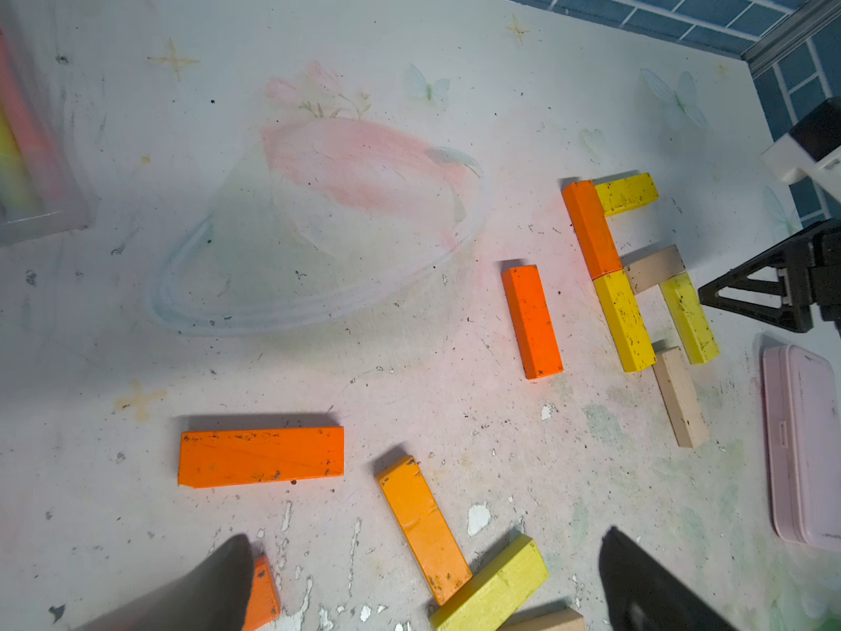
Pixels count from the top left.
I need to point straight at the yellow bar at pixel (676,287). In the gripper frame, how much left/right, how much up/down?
You'd move 26.1cm right and 3.7cm down.

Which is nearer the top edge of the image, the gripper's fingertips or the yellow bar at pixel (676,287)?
The yellow bar at pixel (676,287) is nearer the top of the image than the gripper's fingertips.

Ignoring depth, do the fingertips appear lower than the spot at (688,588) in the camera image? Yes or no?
No.

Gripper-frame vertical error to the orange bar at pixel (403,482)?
Go 9.9cm down.

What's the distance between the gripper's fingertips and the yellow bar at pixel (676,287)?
Approximately 38.8cm.

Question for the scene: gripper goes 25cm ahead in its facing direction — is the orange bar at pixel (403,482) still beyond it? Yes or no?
No

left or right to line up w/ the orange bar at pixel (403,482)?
It's left for the orange bar at pixel (403,482).

